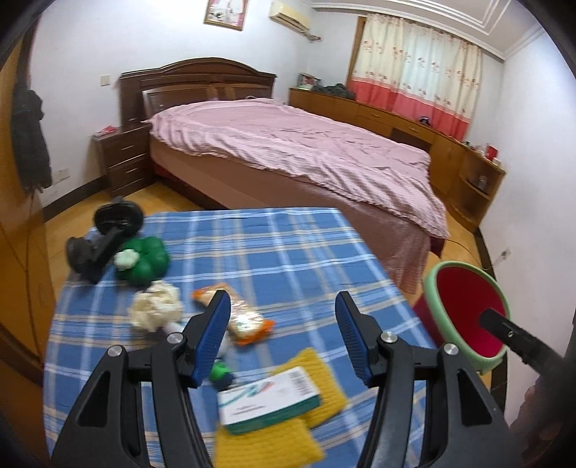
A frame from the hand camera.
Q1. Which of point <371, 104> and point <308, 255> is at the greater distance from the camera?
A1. point <371, 104>

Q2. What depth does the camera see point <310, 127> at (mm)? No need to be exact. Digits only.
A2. 1599

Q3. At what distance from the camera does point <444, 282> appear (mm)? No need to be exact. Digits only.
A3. 388

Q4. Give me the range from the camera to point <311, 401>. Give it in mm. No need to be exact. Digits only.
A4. 153

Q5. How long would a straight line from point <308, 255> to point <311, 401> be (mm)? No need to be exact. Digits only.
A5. 248

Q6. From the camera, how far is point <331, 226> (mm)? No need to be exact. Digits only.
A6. 451

